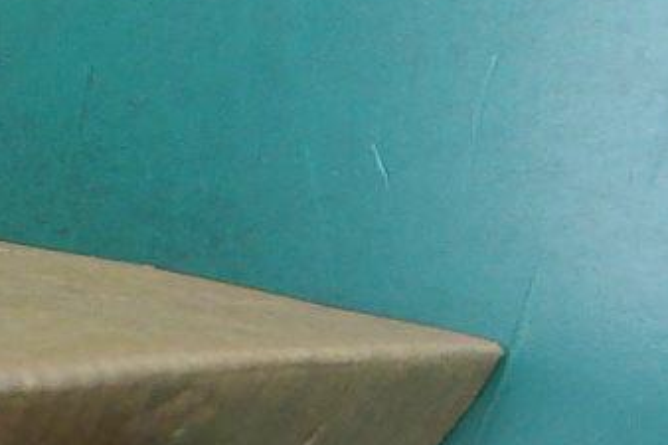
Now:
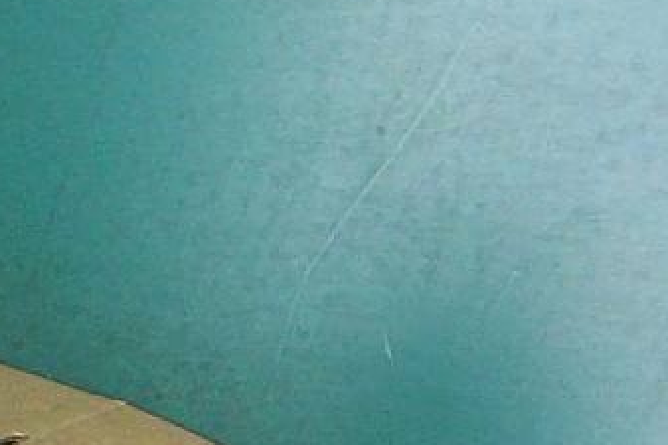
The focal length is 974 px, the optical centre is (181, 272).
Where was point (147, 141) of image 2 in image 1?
[153, 21]
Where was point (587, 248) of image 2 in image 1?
[563, 15]
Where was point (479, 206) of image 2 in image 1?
[450, 1]
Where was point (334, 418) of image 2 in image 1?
[339, 245]
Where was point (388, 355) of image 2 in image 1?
[381, 170]
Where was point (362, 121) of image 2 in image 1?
out of view
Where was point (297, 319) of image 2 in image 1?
[295, 154]
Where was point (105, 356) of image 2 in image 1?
[136, 227]
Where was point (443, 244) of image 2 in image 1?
[421, 48]
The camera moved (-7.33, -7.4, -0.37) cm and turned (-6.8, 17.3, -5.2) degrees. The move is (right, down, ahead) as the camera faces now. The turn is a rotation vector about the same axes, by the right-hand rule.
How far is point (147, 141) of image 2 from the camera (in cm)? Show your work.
Same point in image 1: (153, 21)
Lens distortion: small
Without the rotation = (153, 21) rotated by (6.8, -17.3, 5.2) degrees = (-129, -141)
Disparity in y = -141 - 141 = -282 px
Pixels from centre = -141 - 272 = -413 px
Depth = (focal length * move down - pixels from centre * move ahead) / disparity = (974 * (-7.4) - (-413) * (-0.37)) / (-282) = (-7207.6 - 152.81) / (-282) = -7360.41 / (-282) = 26.1 cm
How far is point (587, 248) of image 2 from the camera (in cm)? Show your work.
Same point in image 1: (563, 15)
Lens distortion: small
Without the rotation = (563, 15) rotated by (6.8, -17.3, 5.2) degrees = (284, -68)
Disparity in y = -68 - 248 = -316 px
Pixels from centre = -68 - 272 = -340 px
Depth = (focal length * move down - pixels from centre * move ahead) / disparity = (974 * (-7.4) - (-340) * (-0.37)) / (-316) = (-7207.6 - 125.8) / (-316) = -7333.4 / (-316) = 23.2 cm
